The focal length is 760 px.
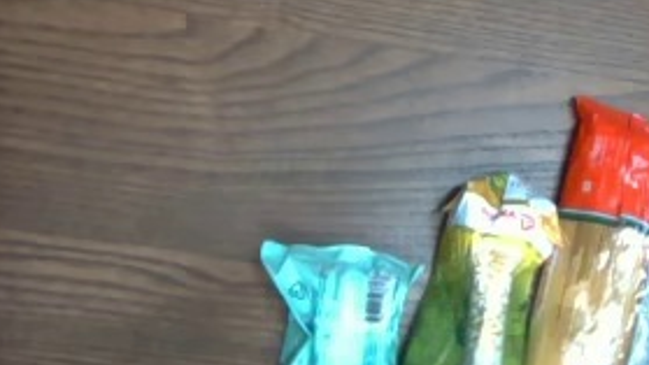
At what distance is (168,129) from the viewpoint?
1.355 feet

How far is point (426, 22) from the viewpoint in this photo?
16.40 inches

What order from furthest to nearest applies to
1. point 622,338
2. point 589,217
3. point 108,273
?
point 108,273 → point 589,217 → point 622,338

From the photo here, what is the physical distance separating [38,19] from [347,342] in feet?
0.762

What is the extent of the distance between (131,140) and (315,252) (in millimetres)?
113

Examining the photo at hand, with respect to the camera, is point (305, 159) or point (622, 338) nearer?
point (622, 338)

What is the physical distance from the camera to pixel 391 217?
0.400 m

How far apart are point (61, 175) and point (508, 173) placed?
0.227 m

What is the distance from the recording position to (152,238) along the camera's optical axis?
0.405 metres

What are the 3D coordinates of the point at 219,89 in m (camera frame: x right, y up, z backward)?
(-0.052, 0.049, -0.415)

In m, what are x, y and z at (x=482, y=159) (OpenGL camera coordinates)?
(0.086, 0.013, -0.403)

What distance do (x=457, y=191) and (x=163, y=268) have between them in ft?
0.501

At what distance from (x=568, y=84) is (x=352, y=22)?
125 mm

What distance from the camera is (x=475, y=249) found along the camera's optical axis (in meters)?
0.352

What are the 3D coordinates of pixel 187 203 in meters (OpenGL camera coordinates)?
(-0.067, -0.010, -0.407)

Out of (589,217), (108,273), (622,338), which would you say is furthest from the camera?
(108,273)

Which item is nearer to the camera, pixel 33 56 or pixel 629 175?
pixel 629 175

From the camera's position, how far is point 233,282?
399 mm

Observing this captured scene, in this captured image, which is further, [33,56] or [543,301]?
[33,56]

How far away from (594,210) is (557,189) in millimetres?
36

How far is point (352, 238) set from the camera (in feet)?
1.311

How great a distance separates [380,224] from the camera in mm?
400

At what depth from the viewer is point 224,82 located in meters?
0.416
